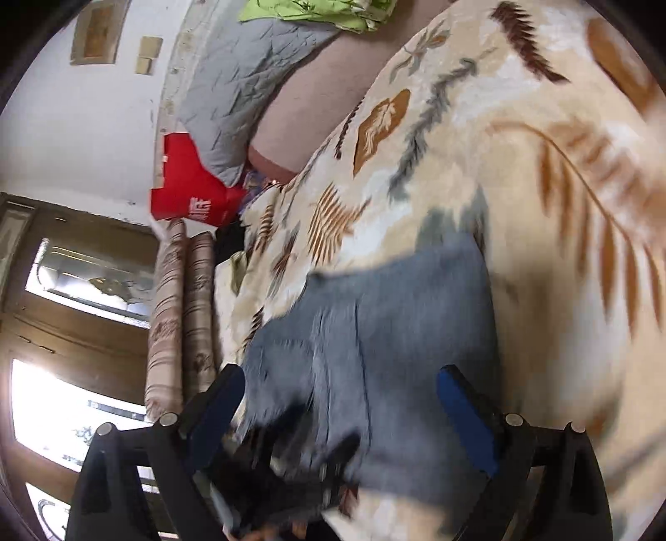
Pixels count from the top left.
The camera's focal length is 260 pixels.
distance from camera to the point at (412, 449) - 15.3 cm
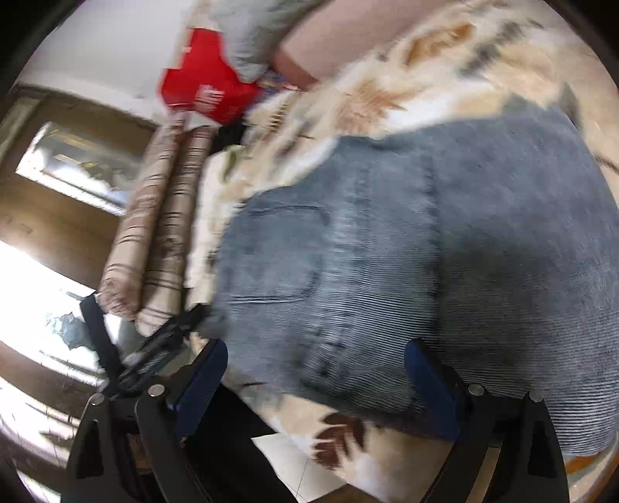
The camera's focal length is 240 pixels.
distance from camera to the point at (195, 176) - 61.7 cm
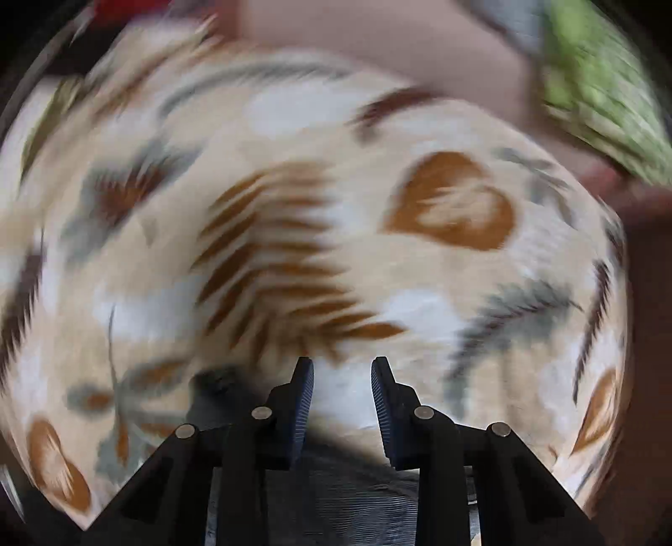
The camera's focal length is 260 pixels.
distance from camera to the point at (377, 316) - 18.2 cm
